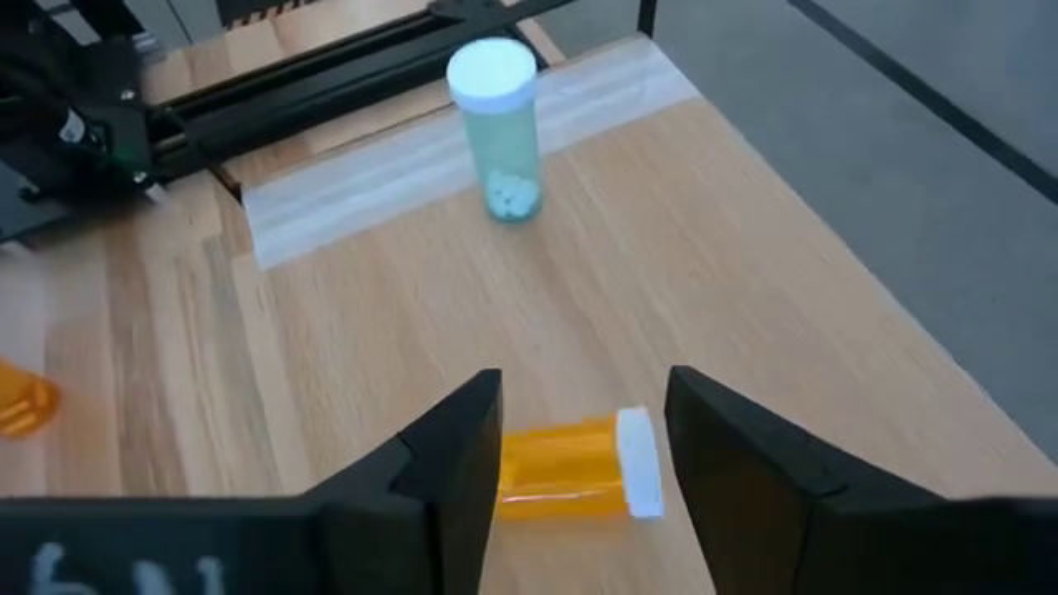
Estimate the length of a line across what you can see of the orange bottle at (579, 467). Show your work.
Physical size ≈ 2.5 cm
Edges: (579, 423), (579, 516)
Apparent size = 516 - 423 = 93 px
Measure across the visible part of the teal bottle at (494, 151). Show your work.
Physical size ≈ 6.5 cm
Edges: (490, 37), (497, 218)
Apparent size = √((497 - 490)² + (218 - 37)²) = 181 px
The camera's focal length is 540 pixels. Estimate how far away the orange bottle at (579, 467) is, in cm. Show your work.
Distance from the camera = focal length × physical size / apparent size = 540 × 2.5 / 93 = 14.5 cm
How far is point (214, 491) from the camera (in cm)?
30.9
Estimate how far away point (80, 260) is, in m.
0.40
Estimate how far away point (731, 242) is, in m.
0.19
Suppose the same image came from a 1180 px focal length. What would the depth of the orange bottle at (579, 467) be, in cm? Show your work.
Distance from the camera = focal length × physical size / apparent size = 1180 × 2.5 / 93 = 31.7 cm
